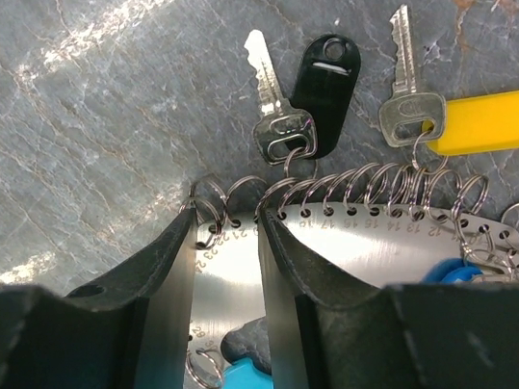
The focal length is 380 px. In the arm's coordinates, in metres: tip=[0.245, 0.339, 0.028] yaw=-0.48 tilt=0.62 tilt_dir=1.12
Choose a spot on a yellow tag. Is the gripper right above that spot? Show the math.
Yellow tag: at (484, 119)
Going straight down, the gripper lands at: (228, 207)
Offset right in the picture ≈ 0.100 m
Offset up in the picture ≈ 0.038 m
Picture right, in the arm's axes = (cos(yaw), sin(yaw)) = (cos(-0.48), sin(-0.48)) = (0.887, -0.462)
Picture up, in the arm's axes = (-sin(yaw), cos(yaw)) = (0.462, 0.887)
Move = offset right × picture right + offset up × picture up = 0.100 × (0.887, -0.462) + 0.038 × (0.462, 0.887) = (0.106, -0.012) m
Goal = tip + move = (0.245, 0.339) + (0.106, -0.012) = (0.351, 0.327) m
Distance to move = √(0.106² + (-0.012)²) = 0.107 m
Lined up (within 0.02 m)? 0.107 ≥ 0.02, so no
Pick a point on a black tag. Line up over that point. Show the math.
Black tag: at (323, 93)
Going straight down, the gripper lands at: (228, 207)
Offset right in the picture ≈ 0.036 m
Offset up in the picture ≈ 0.048 m
Picture right, in the arm's axes = (cos(yaw), sin(yaw)) = (cos(-0.48), sin(-0.48)) = (0.887, -0.462)
Picture up, in the arm's axes = (-sin(yaw), cos(yaw)) = (0.462, 0.887)
Move = offset right × picture right + offset up × picture up = 0.036 × (0.887, -0.462) + 0.048 × (0.462, 0.887) = (0.054, 0.026) m
Goal = tip + move = (0.245, 0.339) + (0.054, 0.026) = (0.299, 0.365) m
Distance to move = √(0.054² + 0.026²) = 0.060 m
Lined up before moving (within 0.02 m)? 0.060 ≥ 0.02, so no
